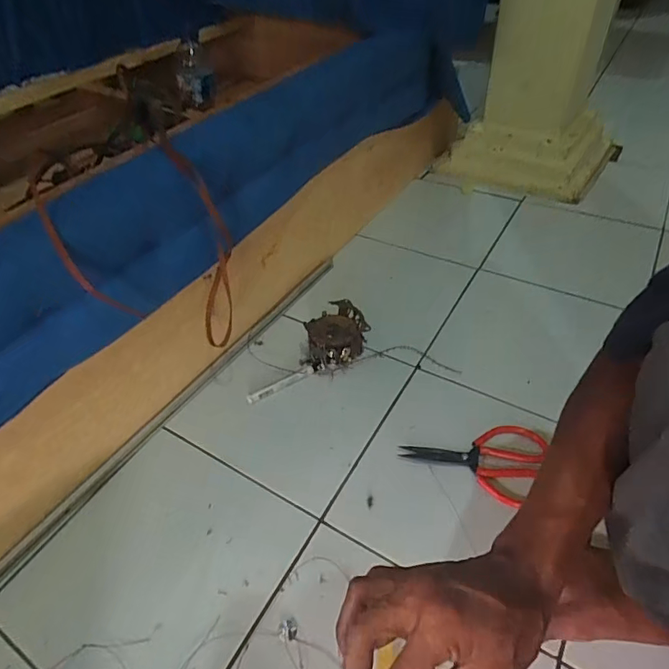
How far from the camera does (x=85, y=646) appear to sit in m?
0.528

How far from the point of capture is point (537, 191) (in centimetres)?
105.1

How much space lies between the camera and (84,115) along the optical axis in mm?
934

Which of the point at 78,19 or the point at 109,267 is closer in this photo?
the point at 109,267

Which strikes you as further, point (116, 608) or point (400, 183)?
point (400, 183)

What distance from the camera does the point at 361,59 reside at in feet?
2.401

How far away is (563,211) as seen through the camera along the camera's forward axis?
1.020 metres

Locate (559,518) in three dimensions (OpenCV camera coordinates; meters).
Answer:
(0.158, 0.130, 0.329)

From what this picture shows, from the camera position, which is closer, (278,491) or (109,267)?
(109,267)

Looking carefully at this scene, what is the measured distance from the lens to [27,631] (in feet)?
1.780

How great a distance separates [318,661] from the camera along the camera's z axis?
0.506m

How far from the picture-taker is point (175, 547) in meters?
0.600

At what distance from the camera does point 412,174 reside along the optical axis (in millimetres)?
1141

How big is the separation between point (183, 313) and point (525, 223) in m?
0.731

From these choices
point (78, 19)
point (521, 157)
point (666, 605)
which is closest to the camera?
point (666, 605)

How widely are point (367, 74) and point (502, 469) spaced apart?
64.7 centimetres

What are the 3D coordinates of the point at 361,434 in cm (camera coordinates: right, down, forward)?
(4.0, 14.9, 70.0)

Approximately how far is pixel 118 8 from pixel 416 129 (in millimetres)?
659

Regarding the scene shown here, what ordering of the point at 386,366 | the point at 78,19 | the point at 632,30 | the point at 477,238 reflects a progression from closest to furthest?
the point at 386,366, the point at 78,19, the point at 477,238, the point at 632,30

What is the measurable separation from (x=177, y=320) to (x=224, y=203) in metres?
0.202

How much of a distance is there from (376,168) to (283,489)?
0.674 metres

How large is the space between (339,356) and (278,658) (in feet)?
1.336

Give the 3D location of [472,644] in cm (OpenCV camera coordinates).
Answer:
(8.3, 18.7, 28.3)
